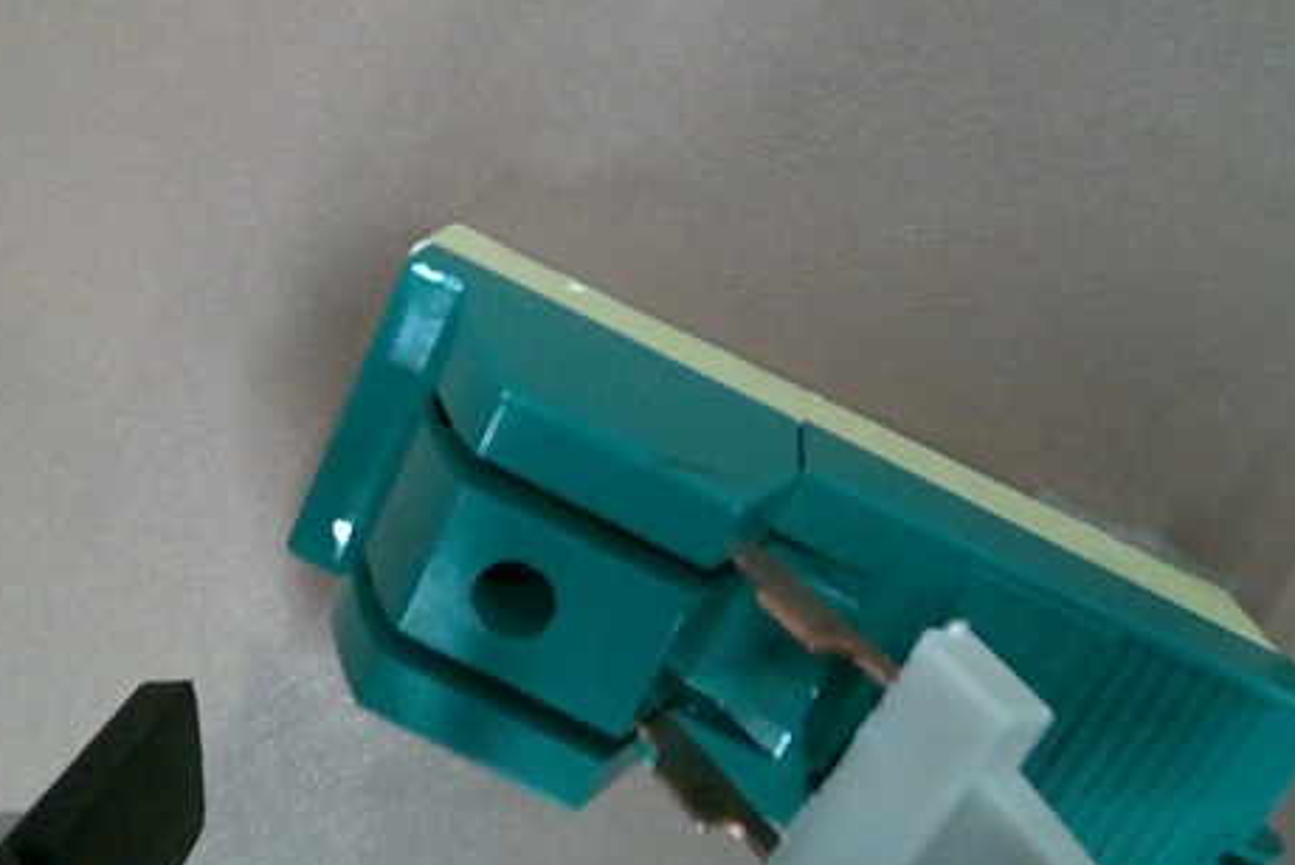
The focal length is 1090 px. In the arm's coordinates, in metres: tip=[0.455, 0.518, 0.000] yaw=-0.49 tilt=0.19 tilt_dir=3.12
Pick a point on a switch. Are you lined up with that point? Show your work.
Switch: pixel (620, 573)
Spot straight below the gripper: (526, 685)
Error right in the image: about 0.022 m
Error up in the image: about 0.042 m
Image right, in the arm's axes = (cos(yaw), sin(yaw)) = (cos(-0.49), sin(-0.49)) = (0.882, -0.471)
Image up, in the arm's axes = (-sin(yaw), cos(yaw)) = (0.471, 0.882)
Move = error right * image right + error up * image up = 0.022 * (0.882, -0.471) + 0.042 * (0.471, 0.882) = (0.039, 0.027) m
New position = tip + move = (0.455, 0.518) + (0.039, 0.027) = (0.494, 0.545) m
Distance to move = sqrt(0.039^2 + 0.027^2) = 0.047 m
Lined up (within 0.02 m)? 0.047 >= 0.02, so no
